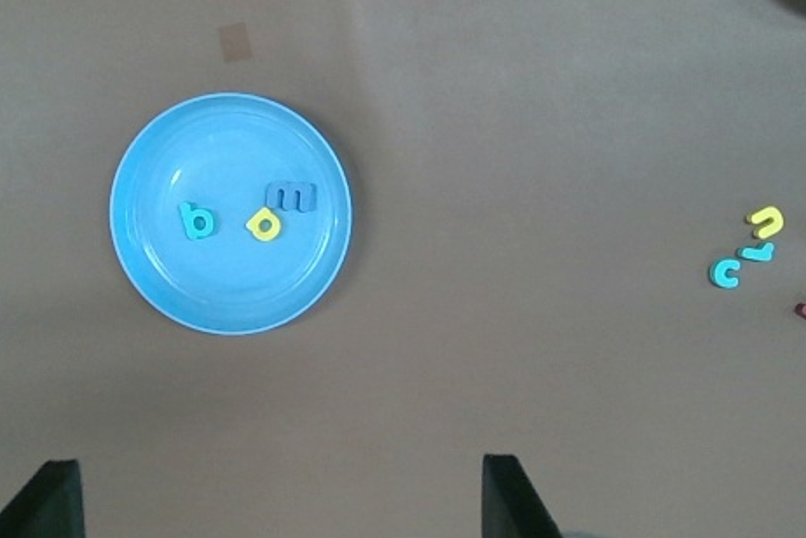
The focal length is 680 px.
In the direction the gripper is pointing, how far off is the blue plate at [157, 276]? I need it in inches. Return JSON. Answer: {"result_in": 15.9}
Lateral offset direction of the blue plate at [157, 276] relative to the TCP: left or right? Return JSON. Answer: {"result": "left"}
